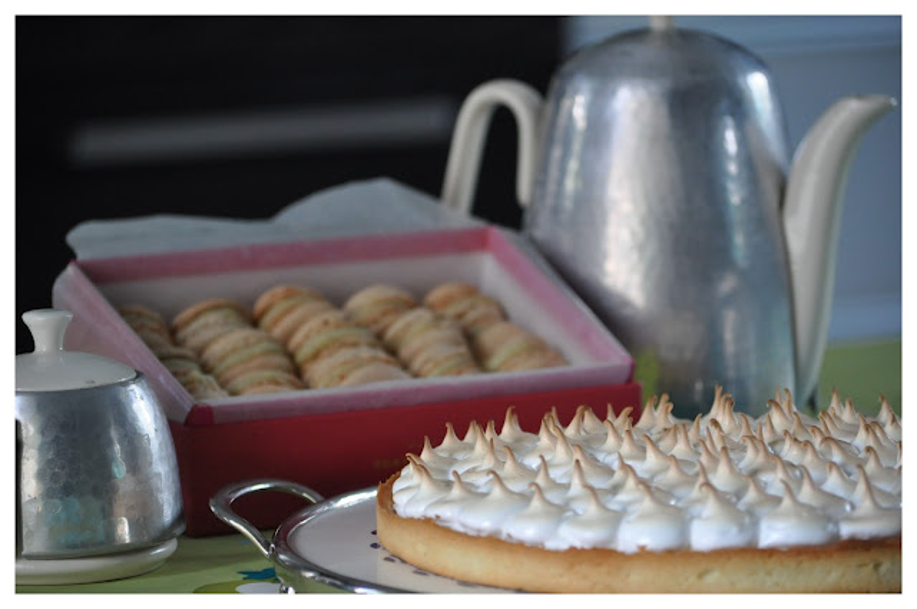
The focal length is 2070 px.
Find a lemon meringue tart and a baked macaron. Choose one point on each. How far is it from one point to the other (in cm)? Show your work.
Lemon meringue tart: pixel (656, 502), depth ≈ 68.7 cm
Baked macaron: pixel (354, 367), depth ≈ 93.2 cm
Difference in the image plane ≈ 11.9 cm
Depth difference = 93.2 − 68.7 = 24.5 cm
Total distance = √(difference in the image plane² + depth difference²) = √(11.9² + 24.5²) = 27.2 cm
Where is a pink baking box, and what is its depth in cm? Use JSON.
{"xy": [341, 416], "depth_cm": 87.3}
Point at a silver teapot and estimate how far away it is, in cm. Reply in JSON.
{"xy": [679, 207], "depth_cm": 99.1}
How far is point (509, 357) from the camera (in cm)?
97.2
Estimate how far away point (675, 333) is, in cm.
98.8
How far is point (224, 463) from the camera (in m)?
0.855
